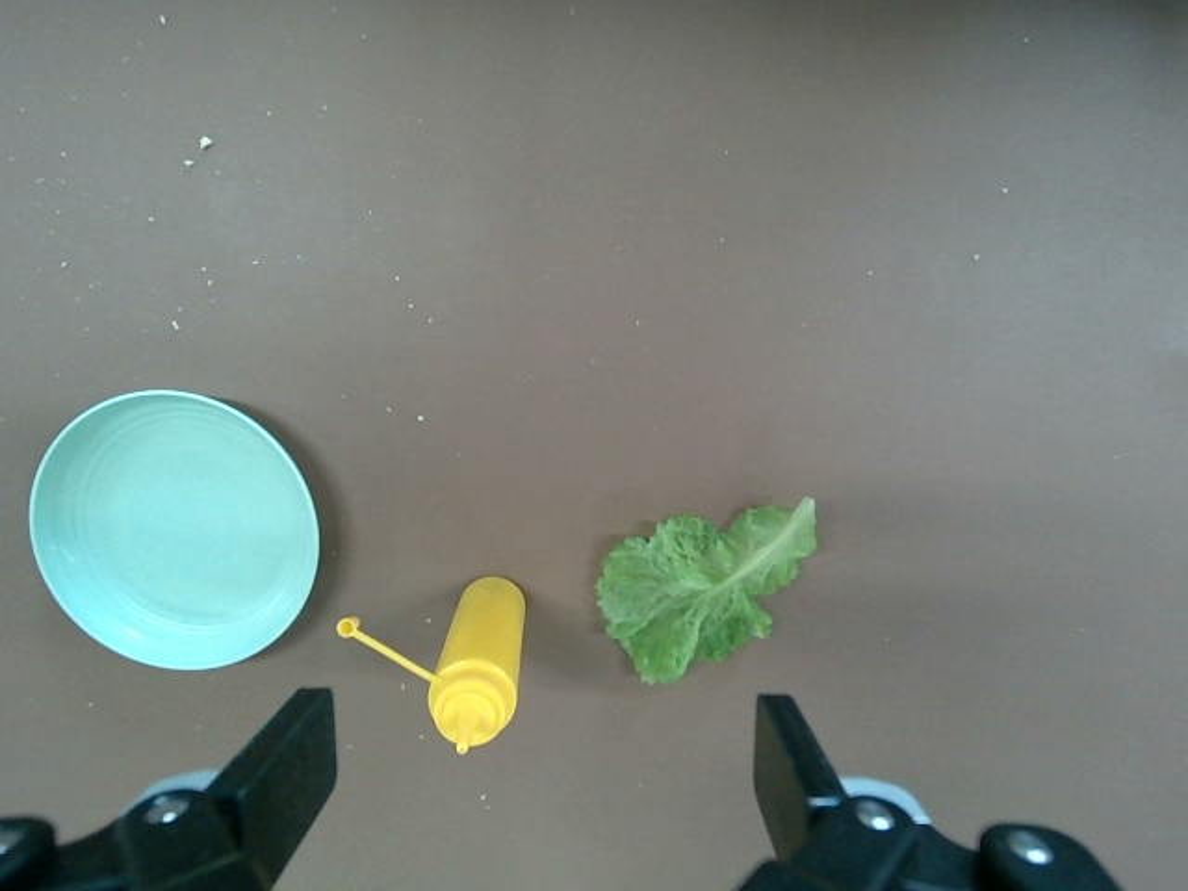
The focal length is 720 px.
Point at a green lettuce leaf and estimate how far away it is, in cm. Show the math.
Pixel: (706, 591)
Opposite edges: (605, 630), (816, 533)
Span in pixels = √((816 − 605)² + (630 − 533)²) = 232 px
Physical span ≈ 16.2 cm
Distance = focal length × physical span ÷ span in pixels = 720 × 16.2 ÷ 232 = 50.3 cm
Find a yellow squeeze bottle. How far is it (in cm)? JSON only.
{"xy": [477, 658], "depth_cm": 39.0}
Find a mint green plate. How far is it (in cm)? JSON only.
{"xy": [173, 529], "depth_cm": 51.1}
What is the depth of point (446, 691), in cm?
37.6
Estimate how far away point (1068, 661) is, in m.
0.528
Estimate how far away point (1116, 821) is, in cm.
54.9
